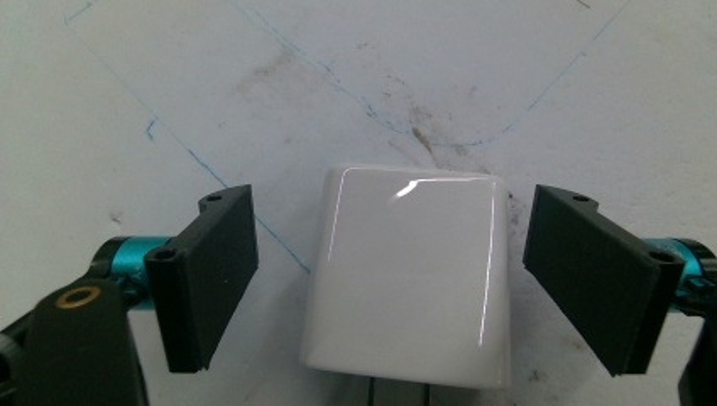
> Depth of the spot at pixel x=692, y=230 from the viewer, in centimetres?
Estimated at 11 centimetres.
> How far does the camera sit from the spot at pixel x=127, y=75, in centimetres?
I'd say 14 centimetres.
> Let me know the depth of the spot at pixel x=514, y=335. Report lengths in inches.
Approximately 4 inches.
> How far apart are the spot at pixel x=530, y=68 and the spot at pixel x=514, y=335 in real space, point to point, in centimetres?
~9 centimetres
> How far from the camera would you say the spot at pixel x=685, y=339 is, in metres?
Estimated at 0.10 metres.
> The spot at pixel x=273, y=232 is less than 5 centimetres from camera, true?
No
